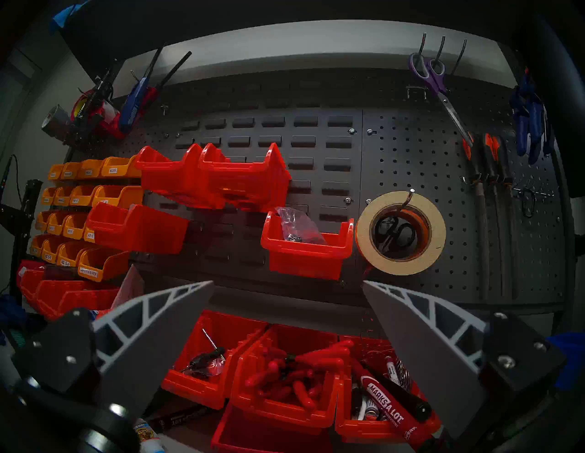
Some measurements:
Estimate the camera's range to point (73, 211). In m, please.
Roughly 0.485 meters.
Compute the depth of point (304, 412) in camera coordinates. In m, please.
Somewhere near 0.190 meters.
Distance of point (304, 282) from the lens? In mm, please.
The depth is 397 millimeters.
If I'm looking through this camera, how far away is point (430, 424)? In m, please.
Point (430, 424) sits about 0.154 meters away.
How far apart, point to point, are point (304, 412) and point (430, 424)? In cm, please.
Approximately 11.8 centimeters.
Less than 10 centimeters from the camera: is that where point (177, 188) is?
No.
